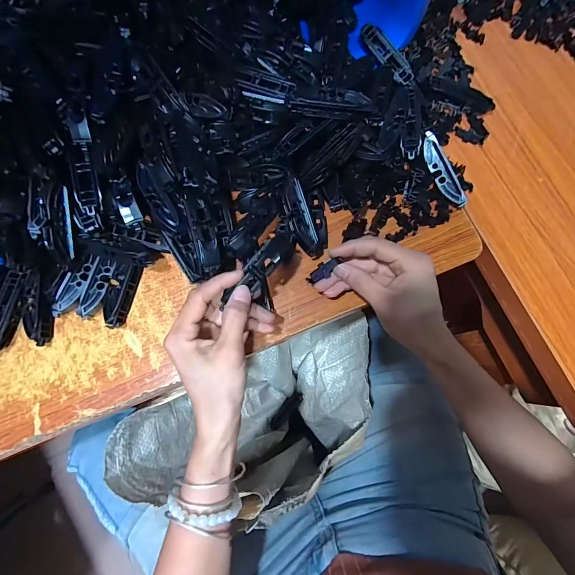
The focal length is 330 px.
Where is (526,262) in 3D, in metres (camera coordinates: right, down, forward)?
(0.243, -0.026, 0.336)

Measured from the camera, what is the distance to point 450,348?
27.2 cm

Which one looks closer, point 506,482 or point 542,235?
point 506,482

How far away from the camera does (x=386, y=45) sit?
13.96 inches

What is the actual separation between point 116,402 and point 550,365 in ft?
1.348

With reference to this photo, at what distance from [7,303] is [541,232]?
1.735 feet

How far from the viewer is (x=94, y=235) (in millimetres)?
298

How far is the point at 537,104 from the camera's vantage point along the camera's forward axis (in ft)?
1.256

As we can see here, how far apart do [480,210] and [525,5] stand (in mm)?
281

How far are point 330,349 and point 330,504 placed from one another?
0.648 feet

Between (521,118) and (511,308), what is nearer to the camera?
(511,308)

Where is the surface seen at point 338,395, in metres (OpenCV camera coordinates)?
(0.074, 0.154, 0.474)

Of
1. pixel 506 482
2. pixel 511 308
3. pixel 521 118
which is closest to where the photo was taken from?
pixel 506 482

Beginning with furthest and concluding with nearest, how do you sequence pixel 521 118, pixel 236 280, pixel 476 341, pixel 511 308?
pixel 476 341, pixel 521 118, pixel 511 308, pixel 236 280

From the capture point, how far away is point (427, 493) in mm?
373

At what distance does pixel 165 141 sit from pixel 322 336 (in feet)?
1.124

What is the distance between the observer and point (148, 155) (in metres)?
0.290

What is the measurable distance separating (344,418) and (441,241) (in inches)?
10.28

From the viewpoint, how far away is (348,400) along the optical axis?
45.6 cm

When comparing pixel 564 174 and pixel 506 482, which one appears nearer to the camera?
pixel 506 482

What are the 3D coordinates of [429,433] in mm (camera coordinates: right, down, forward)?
(175, 180, 408)

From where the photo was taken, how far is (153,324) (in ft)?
1.038

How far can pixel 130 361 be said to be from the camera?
0.308 metres
